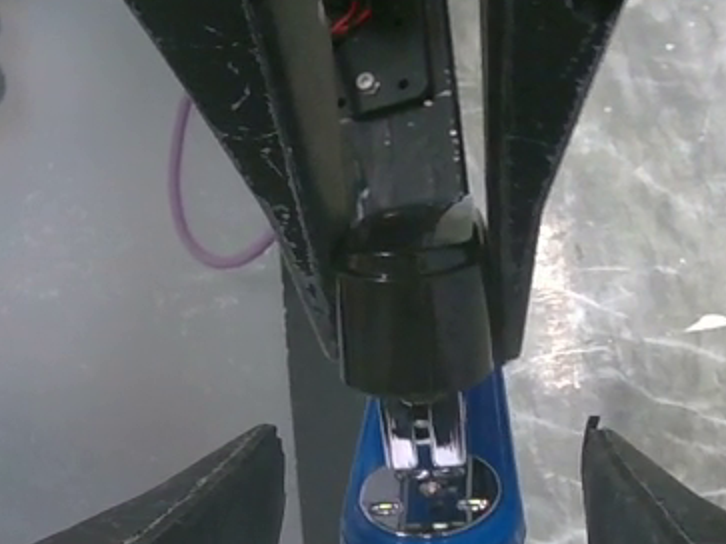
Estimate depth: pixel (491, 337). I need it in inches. 5.4 inches.
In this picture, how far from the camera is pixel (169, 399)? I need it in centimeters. 50.1 centimeters.
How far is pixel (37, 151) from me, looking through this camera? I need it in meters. 0.600 meters.
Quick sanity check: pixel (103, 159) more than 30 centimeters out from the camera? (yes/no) Yes.
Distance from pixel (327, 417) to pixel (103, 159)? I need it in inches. 9.9 inches.
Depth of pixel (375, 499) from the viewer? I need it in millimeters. 151 millimeters.
